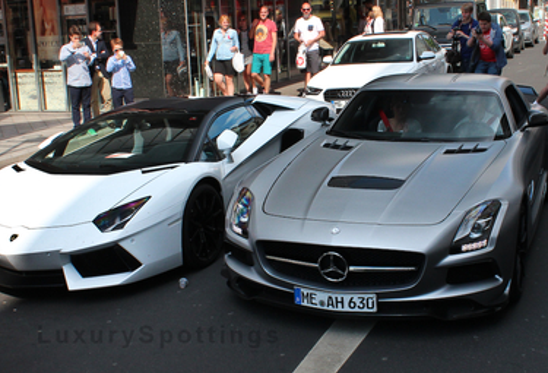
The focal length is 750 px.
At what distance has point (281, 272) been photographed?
4.56 metres

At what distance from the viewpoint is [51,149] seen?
21.3 feet

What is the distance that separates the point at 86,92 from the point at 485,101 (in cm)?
777

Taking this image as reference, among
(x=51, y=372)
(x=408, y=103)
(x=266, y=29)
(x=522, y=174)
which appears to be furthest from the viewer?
(x=266, y=29)

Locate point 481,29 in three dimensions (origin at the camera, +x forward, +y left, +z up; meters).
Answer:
(12.35, -3.44, 2.59)

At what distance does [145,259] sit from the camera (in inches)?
209

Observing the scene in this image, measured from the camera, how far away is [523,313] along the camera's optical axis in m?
4.73

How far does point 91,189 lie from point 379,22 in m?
13.7

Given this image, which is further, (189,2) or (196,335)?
(189,2)

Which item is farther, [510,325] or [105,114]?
[105,114]

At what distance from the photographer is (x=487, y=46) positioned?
12.4m

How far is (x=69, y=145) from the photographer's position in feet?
21.4

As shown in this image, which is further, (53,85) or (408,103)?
(53,85)

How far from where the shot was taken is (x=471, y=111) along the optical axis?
5877 mm

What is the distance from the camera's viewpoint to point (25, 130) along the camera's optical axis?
13504 mm

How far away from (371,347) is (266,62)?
1148 centimetres

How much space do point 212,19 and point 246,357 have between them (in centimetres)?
1331

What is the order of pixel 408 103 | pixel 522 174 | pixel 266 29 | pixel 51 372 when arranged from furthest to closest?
pixel 266 29, pixel 408 103, pixel 522 174, pixel 51 372

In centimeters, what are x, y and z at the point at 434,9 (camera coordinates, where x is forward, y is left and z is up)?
(2407, -519, 570)

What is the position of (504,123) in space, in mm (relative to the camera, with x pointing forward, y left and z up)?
(5760, -1781, 485)

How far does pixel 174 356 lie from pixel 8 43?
44.1ft

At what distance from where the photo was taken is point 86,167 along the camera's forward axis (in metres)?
5.98

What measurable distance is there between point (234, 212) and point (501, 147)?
200cm
